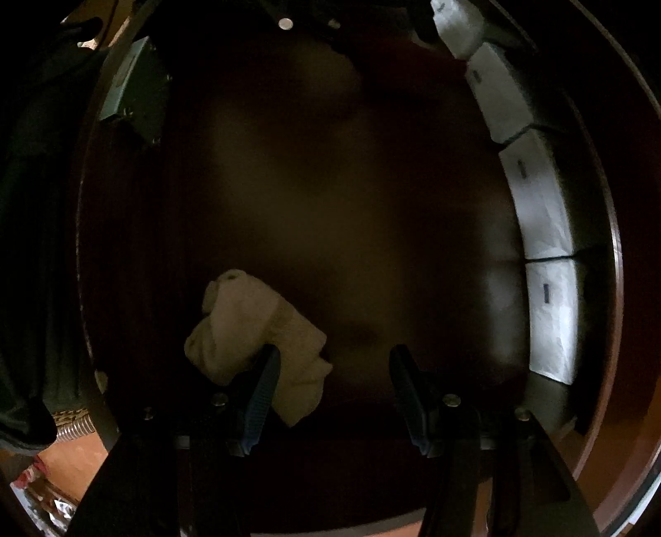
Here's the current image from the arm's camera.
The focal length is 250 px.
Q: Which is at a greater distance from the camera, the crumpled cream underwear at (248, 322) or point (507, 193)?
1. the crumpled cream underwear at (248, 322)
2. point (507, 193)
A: 2
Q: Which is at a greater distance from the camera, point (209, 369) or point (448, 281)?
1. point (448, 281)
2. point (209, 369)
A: 1
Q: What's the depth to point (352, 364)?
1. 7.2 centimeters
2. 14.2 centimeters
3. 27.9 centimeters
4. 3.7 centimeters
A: 2
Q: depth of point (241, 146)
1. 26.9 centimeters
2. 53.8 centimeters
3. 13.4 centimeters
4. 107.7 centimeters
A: 3
